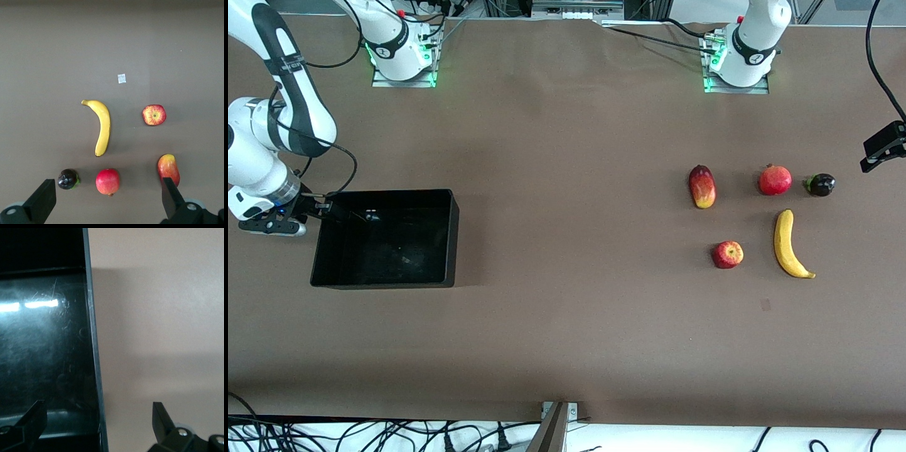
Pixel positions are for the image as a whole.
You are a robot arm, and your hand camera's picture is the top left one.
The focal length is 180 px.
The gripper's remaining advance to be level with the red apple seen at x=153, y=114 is 15.3 in.
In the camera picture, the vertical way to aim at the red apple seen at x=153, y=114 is up.
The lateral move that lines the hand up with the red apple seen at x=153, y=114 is 4.2 in right.
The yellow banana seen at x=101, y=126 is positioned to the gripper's left.
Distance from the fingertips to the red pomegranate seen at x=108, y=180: 16.5 in.
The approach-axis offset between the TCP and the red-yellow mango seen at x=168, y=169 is 15.2 in.
